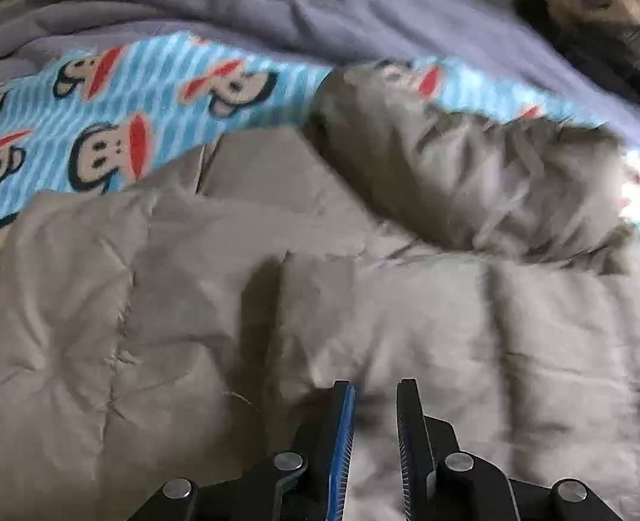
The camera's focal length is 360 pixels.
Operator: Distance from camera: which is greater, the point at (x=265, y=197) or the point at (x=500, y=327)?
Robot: point at (x=265, y=197)
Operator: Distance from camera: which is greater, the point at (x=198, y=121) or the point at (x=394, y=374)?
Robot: point at (x=198, y=121)
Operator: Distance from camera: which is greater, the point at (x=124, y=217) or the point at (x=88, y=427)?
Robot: point at (x=124, y=217)
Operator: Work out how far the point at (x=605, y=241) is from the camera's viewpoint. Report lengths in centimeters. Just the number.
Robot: 19.7
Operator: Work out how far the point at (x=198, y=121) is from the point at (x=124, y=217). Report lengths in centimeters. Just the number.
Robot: 12.3
